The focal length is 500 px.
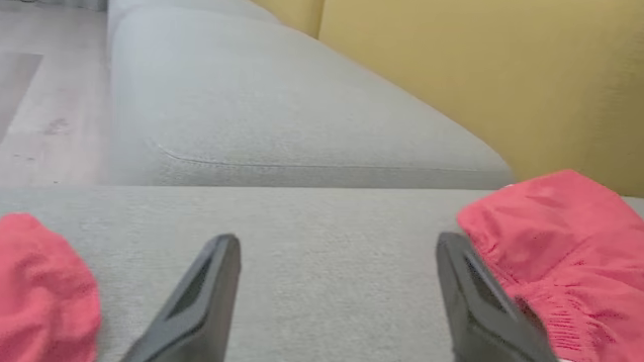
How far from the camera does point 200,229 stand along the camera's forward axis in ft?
1.080

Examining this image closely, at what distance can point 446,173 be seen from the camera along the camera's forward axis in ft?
2.218

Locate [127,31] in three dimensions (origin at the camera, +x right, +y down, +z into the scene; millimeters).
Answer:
(-450, -345, 1175)

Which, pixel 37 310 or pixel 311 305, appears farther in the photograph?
pixel 311 305

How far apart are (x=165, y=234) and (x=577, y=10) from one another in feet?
2.287

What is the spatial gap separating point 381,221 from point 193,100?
385mm

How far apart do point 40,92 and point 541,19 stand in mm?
1526

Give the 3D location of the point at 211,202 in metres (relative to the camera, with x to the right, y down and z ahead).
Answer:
(-0.083, 0.017, 0.375)

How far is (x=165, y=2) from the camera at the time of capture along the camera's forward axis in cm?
153.3

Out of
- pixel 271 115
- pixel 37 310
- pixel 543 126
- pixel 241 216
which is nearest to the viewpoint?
pixel 37 310

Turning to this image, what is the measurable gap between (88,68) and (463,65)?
63.30 inches

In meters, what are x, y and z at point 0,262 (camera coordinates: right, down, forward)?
(-0.133, 0.034, 0.203)

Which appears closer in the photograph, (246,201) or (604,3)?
(246,201)

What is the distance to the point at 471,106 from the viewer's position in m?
0.926

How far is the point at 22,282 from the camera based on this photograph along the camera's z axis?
201 millimetres

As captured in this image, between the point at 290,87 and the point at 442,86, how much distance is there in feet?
1.258

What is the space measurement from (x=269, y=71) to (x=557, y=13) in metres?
0.467

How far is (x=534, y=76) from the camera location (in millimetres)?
795

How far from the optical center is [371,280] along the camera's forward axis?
302 mm

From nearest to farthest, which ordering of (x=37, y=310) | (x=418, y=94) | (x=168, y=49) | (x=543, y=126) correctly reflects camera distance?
1. (x=37, y=310)
2. (x=543, y=126)
3. (x=168, y=49)
4. (x=418, y=94)

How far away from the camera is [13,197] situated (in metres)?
0.339

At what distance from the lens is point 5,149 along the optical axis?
122.6 cm
